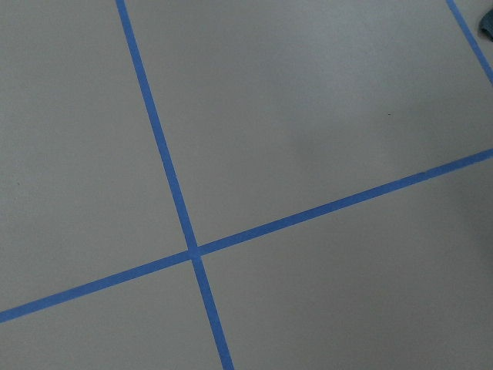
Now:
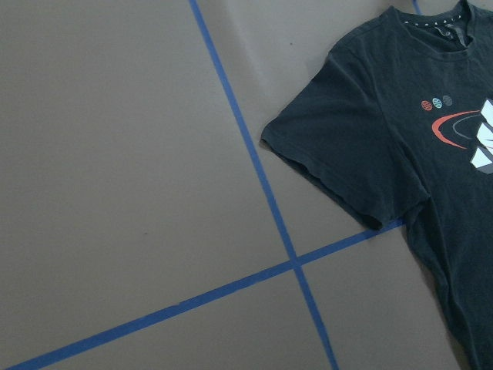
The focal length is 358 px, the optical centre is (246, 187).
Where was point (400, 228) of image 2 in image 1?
out of view
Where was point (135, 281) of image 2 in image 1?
[385, 154]
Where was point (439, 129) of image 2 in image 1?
out of view
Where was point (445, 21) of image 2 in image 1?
out of view
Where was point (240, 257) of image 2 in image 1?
[472, 136]
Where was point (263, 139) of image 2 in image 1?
[481, 30]
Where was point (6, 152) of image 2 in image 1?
[267, 51]
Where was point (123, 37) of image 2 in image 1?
out of view
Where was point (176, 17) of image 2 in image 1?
out of view
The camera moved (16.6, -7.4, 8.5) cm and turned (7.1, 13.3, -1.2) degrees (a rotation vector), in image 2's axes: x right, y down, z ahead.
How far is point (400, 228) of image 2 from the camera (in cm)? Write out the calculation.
Match in image 1: out of view, so can't triangulate
Depth by eye ≈ 45.0 cm
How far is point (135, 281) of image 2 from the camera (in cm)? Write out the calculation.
Match in image 1: (385, 154)
Lens distortion: small
Corrected for the turn = (385, 154) rotated by (-7.1, -13.3, 1.2) degrees = (296, 201)
Parallax in x = 296 − 135 = 161 px
Pixels from centre = 296 − 246 = 50 px
Depth = (focal length × move right − pixels from centre × move ahead) / parallax = (358 × 16.6 − 50 × 8.5) / 161 = (5942.8 − 425) / 161 = 5517.8 / 161 = 34.3 cm
